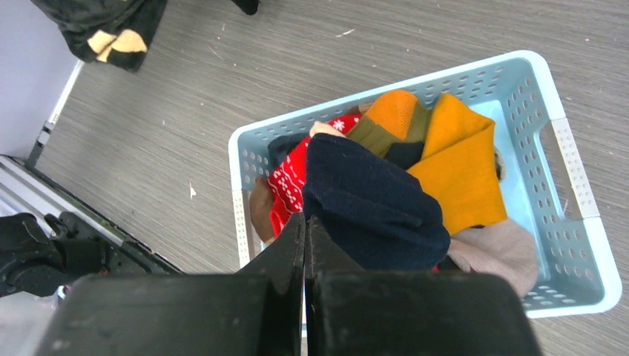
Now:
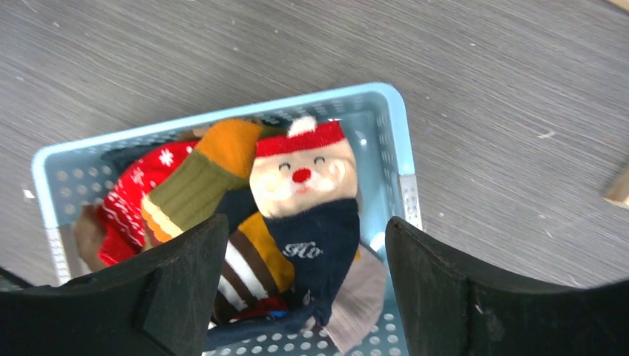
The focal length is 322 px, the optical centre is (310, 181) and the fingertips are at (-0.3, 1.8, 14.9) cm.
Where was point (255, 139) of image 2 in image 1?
[412, 105]
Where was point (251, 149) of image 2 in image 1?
[410, 113]
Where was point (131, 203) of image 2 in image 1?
[295, 176]
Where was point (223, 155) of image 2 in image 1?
[387, 119]
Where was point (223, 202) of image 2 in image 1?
[391, 151]
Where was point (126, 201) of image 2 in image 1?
[290, 175]
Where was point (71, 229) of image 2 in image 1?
[248, 197]
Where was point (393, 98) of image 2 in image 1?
[535, 60]
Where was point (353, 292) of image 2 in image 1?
[505, 254]
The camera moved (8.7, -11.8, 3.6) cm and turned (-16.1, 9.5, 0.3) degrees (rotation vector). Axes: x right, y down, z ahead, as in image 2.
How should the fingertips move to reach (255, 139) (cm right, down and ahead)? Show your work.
Same point in image 1: (412, 105)
Lens distortion: small
Without the rotation = (412, 105) rotated by (16.1, -9.5, -0.3) degrees = (363, 5)
Shift in y = 5 - 139 = -134 px
Pixels from centre = 5 - 181 = -176 px
Depth = (focal length × move down - pixels from centre × move ahead) / shift = (322 × (-11.8) - (-176) × 3.6) / (-134) = (-3799.6 - (-633.6)) / (-134) = -3166 / (-134) = 23.6 cm
Right of the camera = (x - centre x) × depth / focal length = (255 - 310) × 23.6 / 322 = -4.0 cm
Down from the camera = (y - centre y) × depth / focal length = (139 - 181) × 23.6 / 322 = -3.1 cm
From the fingertips = (right, down, depth) - fingertips = (-4.0, -3.1, 23.6) - (-0.3, 1.8, 14.9) = (-3.7, -4.9, 8.7) cm
If I closed now, would that point be between the fingertips? no
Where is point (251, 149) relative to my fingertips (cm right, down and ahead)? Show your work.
Same point in image 1: (410, 113)
Lens distortion: small
Without the rotation = (410, 113) rotated by (16.1, -9.5, -0.3) degrees = (360, 14)
Shift in y = 14 - 149 = -135 px
Pixels from centre = 14 - 181 = -167 px
Depth = (focal length × move down - pixels from centre × move ahead) / shift = (322 × (-11.8) - (-167) × 3.6) / (-135) = (-3799.6 - (-601.2)) / (-135) = -3198.4 / (-135) = 23.7 cm
Right of the camera = (x - centre x) × depth / focal length = (251 - 310) × 23.7 / 322 = -4.3 cm
Down from the camera = (y - centre y) × depth / focal length = (149 - 181) × 23.7 / 322 = -2.4 cm
From the fingertips = (right, down, depth) - fingertips = (-4.3, -2.4, 23.7) - (-0.3, 1.8, 14.9) = (-4.0, -4.2, 8.8) cm
If I closed now, would that point be between the fingertips? no
